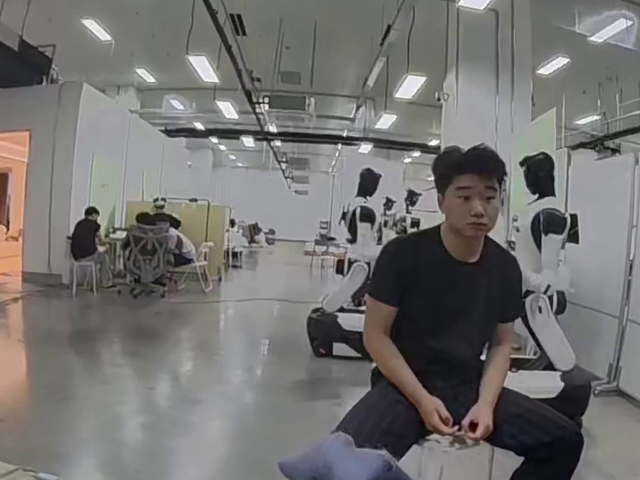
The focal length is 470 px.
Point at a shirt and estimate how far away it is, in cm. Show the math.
Pixel: (451, 303)
Opposite edges: (390, 334), (518, 265)
Size in the image = sqrt((518 - 390)**2 + (334 - 265)**2) = 145 px
Physical size ~ 45.1 cm
Depth = focal length * physical size / size in the image = 470 * 45.1 / 145 = 146.2 cm
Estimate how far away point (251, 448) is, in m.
2.218
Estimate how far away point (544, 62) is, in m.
6.154
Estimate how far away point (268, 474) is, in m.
1.989
